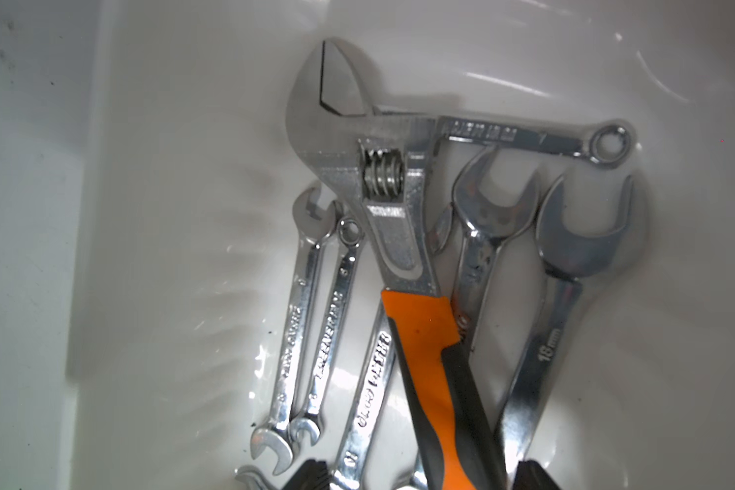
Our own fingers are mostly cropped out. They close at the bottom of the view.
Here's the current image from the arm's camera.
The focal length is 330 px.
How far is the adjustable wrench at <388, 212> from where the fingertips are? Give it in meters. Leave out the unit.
0.076
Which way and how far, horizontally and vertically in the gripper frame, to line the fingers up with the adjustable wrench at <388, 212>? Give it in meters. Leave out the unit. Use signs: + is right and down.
-0.008, -0.061
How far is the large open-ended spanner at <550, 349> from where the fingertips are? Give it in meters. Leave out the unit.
0.066
